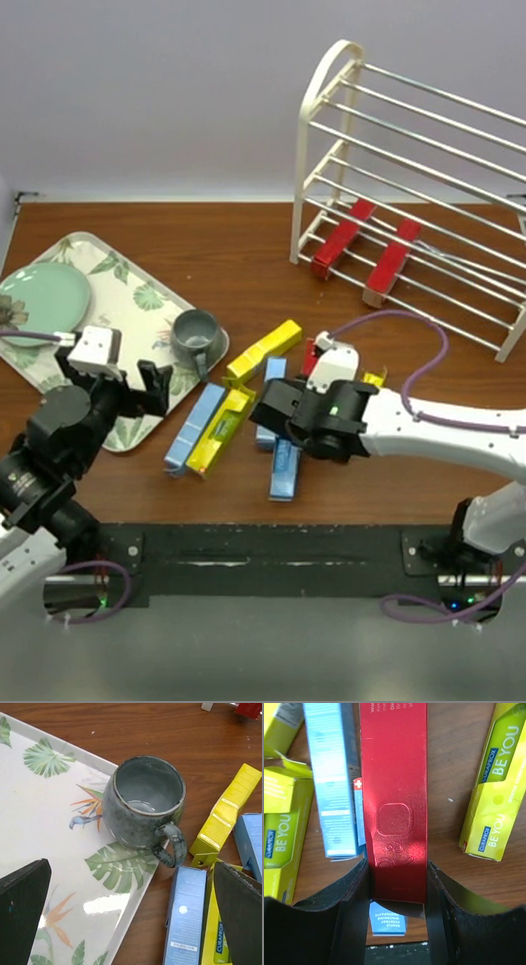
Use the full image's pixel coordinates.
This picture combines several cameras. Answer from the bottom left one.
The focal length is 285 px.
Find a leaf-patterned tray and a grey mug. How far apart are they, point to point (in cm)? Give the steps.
Leaf-patterned tray: pixel (18, 789), depth: about 37.5 cm
Grey mug: pixel (145, 801), depth: about 37.8 cm
Gap across the image: about 17.0 cm
Depth gap = 37.8 - 37.5 = 0.3 cm
Distance = sqrt(gap across the image^2 + depth gap^2) = sqrt(17.0^2 + 0.3^2) = 17.0 cm
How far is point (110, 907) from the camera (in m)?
0.320
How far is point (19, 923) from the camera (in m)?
0.111
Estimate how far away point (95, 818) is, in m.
0.371
